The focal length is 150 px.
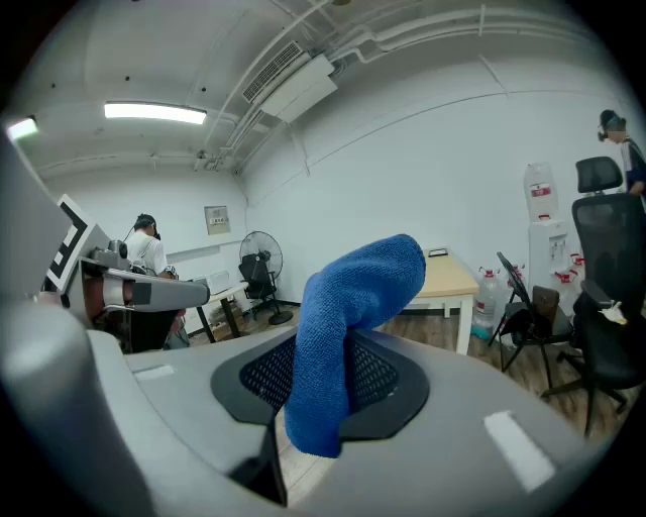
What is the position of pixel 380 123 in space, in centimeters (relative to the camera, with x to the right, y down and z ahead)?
(62.3, -144.4, 132.0)

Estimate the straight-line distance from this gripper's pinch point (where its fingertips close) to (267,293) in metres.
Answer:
2.604

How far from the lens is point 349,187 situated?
1696 millimetres

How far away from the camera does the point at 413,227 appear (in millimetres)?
1391

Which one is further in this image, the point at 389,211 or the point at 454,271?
the point at 389,211

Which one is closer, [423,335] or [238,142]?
[423,335]

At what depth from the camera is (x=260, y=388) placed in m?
0.061

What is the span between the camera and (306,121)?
1.831 m

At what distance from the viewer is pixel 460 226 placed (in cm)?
112.7

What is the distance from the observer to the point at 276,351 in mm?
75

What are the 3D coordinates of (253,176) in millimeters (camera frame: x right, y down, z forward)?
(-1403, -1583, 2727)

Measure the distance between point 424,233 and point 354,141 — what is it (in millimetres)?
1294

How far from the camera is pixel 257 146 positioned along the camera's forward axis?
7.739 feet

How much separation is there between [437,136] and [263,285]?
303.4 cm

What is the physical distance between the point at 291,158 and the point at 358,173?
46.73 inches

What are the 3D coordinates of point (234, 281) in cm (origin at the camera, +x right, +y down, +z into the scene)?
(-171.5, 51.3, 268.8)

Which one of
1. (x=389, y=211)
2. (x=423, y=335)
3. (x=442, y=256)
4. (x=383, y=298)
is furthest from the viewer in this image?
(x=389, y=211)

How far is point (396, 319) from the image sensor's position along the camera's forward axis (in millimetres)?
1575

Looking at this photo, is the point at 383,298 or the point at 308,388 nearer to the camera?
the point at 308,388

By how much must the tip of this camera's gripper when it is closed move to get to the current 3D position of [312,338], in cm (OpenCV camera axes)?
(0.0, -0.1, -1.9)

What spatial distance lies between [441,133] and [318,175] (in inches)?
59.13

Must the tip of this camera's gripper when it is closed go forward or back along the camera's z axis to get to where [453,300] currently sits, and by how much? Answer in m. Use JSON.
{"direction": "forward", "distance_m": 0.426}

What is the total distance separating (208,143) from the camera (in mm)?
1852

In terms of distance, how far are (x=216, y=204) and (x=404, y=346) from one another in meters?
3.421

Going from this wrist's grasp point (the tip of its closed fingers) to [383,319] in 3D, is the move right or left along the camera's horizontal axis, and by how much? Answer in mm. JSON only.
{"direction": "right", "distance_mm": 53}

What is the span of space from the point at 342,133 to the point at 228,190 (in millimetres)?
2519

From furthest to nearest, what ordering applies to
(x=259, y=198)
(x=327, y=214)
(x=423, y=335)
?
1. (x=259, y=198)
2. (x=327, y=214)
3. (x=423, y=335)
